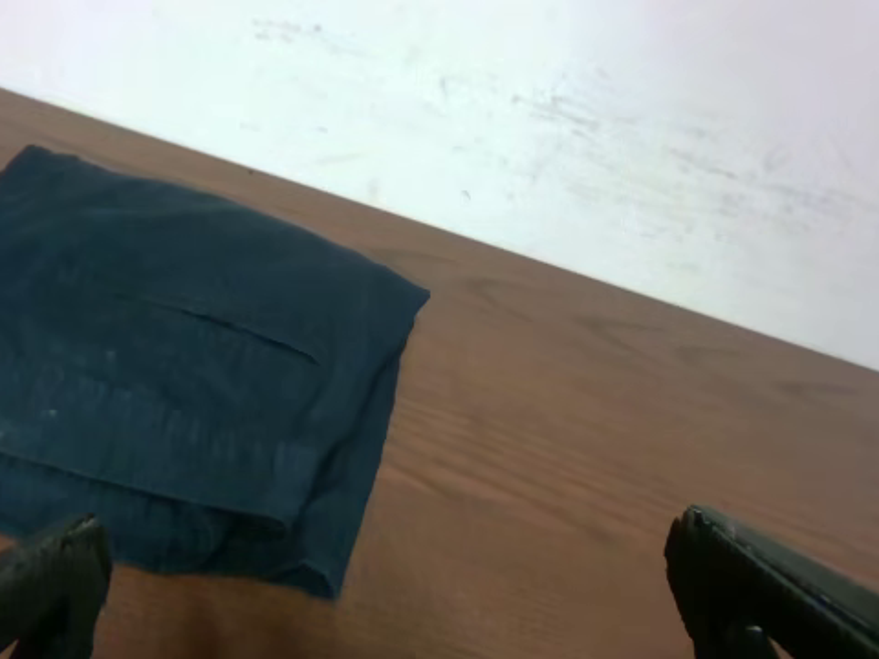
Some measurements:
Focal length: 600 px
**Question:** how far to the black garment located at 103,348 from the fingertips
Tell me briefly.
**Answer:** Measured at the fingertips, my distance to the black garment located at 103,348 is 22.0 centimeters.

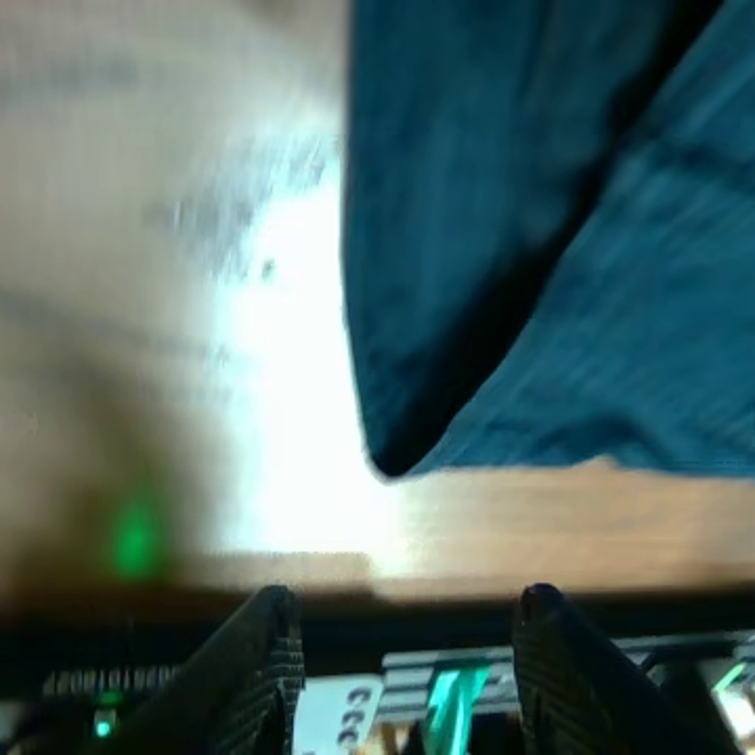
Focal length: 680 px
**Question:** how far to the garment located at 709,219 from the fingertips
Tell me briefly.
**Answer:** Measured at the fingertips, my distance to the garment located at 709,219 is 12.1 centimeters.

